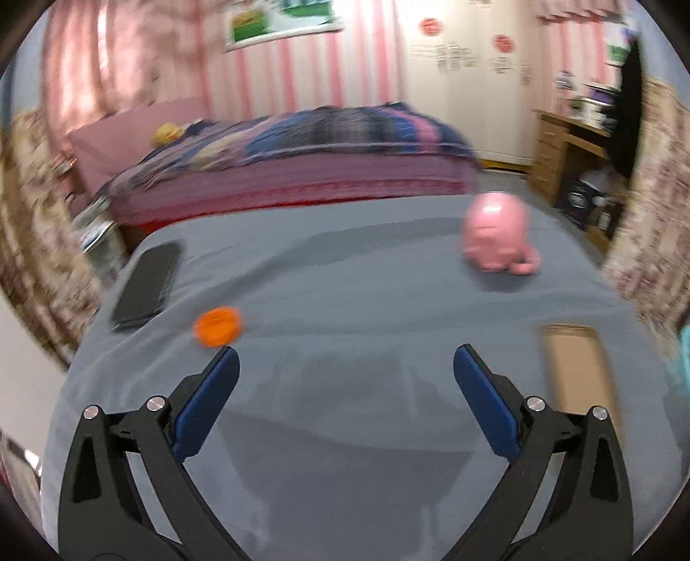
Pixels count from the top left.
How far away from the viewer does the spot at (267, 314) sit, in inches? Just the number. 10
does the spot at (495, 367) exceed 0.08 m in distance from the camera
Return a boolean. true
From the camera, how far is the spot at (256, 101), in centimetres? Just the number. 247
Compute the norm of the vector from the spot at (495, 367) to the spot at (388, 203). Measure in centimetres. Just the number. 30
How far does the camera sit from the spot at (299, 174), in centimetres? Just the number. 109
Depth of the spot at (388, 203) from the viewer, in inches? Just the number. 16
